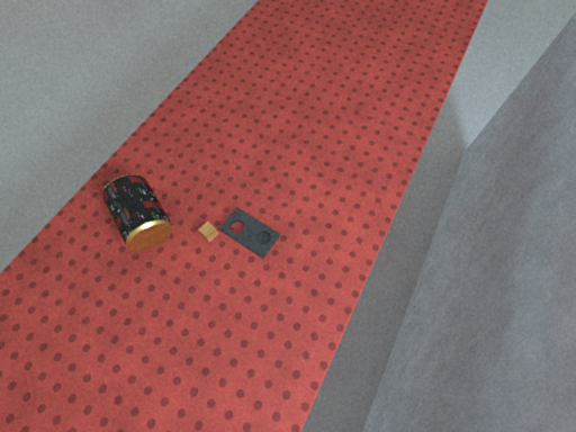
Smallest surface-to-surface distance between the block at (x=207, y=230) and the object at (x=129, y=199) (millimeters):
41
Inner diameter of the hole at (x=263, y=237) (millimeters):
25
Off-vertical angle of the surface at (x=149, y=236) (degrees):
0
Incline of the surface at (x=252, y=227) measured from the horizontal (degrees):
1
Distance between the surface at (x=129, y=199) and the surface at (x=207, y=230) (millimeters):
127
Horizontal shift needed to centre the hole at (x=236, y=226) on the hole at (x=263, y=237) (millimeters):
51
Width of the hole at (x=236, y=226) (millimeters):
25
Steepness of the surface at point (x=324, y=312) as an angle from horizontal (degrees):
0
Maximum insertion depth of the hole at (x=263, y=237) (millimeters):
7
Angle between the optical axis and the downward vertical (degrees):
26
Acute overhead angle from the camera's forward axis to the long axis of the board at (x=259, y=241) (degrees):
55
